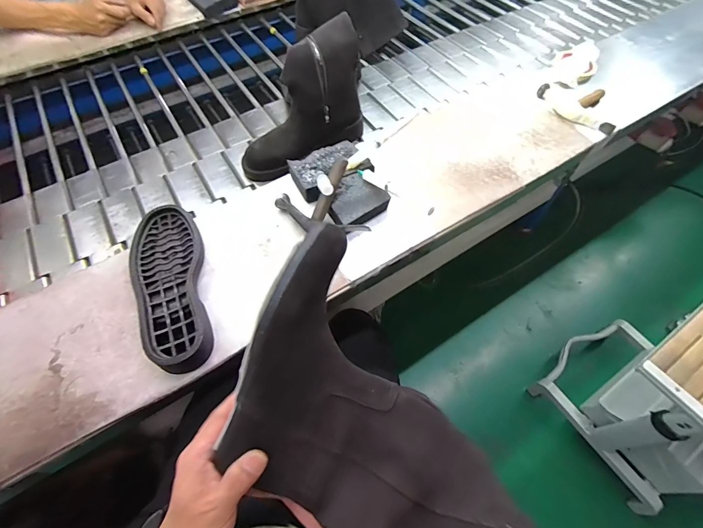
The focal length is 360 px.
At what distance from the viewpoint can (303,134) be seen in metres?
0.69

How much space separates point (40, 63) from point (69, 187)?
1.478 feet

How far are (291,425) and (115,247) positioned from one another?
51.9cm

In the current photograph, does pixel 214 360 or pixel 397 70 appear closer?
pixel 214 360

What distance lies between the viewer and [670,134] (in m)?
1.16

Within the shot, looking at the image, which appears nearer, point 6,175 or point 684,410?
point 684,410

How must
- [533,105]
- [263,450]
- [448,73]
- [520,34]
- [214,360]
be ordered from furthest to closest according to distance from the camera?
[520,34] > [448,73] > [533,105] > [214,360] > [263,450]

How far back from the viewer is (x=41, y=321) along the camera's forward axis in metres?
0.51

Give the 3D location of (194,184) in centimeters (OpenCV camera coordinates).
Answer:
(-31.6, -15.9, 71.9)

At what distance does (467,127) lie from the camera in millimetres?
726

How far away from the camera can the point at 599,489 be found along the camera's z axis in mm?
1049

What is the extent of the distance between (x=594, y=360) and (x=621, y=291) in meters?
0.78

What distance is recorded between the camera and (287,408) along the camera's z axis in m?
0.33

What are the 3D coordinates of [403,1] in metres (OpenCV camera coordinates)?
(0.189, -0.963, 1.308)

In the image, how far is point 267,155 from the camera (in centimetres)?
70.0

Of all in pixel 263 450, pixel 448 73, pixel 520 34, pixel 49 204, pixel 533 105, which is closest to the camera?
pixel 263 450

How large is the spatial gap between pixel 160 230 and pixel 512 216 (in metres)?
1.11

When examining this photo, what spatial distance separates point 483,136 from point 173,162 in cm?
63.7

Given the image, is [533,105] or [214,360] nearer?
[214,360]

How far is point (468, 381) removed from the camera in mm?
1184

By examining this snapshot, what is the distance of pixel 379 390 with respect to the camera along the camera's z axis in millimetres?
347

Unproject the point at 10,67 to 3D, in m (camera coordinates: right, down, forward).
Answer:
(-0.871, -0.502, 0.911)

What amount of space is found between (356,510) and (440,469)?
11.2 centimetres
